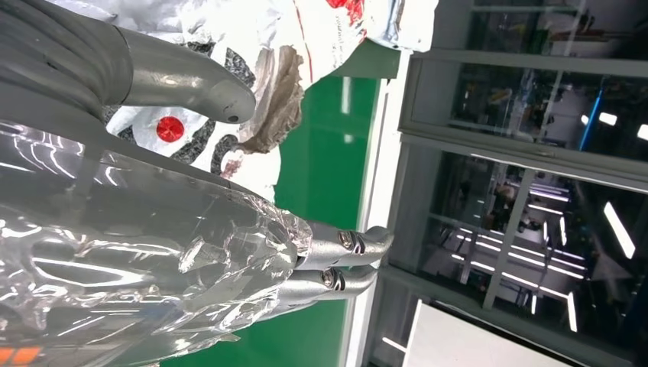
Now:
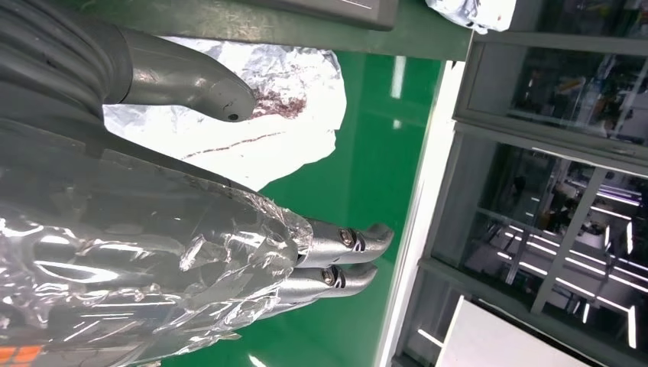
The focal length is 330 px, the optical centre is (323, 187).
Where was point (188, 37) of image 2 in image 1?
hidden
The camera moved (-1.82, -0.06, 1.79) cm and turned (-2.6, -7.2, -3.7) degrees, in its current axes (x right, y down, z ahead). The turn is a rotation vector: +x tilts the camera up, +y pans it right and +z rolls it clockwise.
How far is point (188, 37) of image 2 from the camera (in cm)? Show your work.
In image 1: hidden, so can't triangulate
Depth: about 26.4 cm
